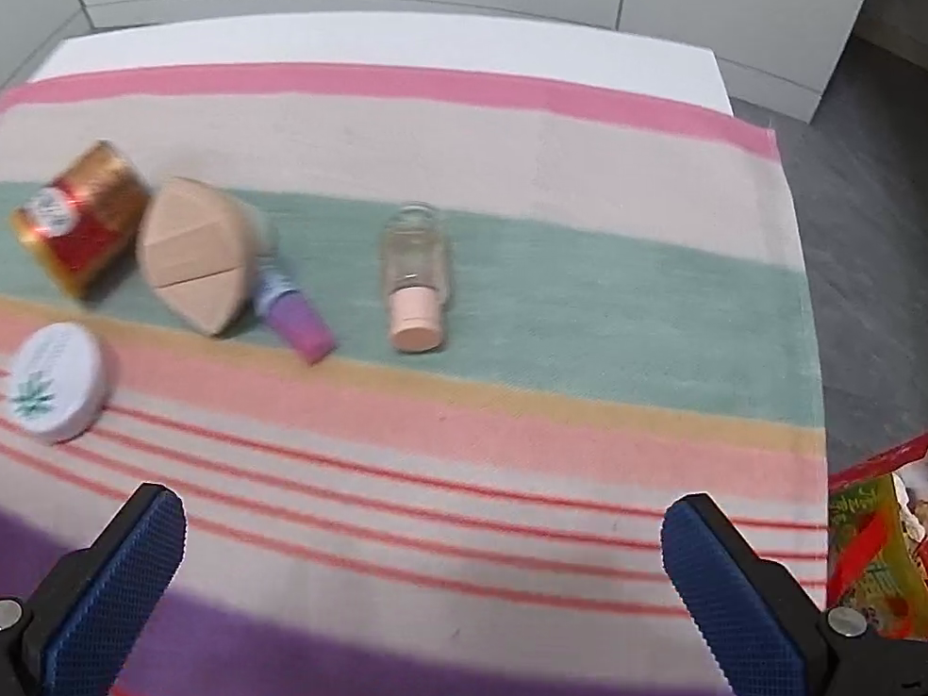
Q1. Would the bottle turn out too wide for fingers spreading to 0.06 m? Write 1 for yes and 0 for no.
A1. 0

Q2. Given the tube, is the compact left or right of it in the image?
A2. left

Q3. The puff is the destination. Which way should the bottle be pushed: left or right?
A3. left

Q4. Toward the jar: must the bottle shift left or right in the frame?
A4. left

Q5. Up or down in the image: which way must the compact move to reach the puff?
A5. up

